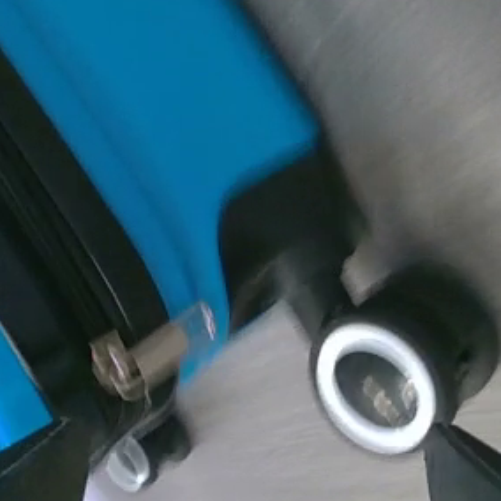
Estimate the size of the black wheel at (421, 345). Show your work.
True span ≈ 7.0 cm
Endpoints: (330, 421), (479, 297)
Span in pixels = √((479 − 330)² + (421 − 297)²) = 194 px
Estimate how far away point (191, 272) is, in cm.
21.0
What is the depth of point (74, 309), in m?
0.19
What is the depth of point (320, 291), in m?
0.25
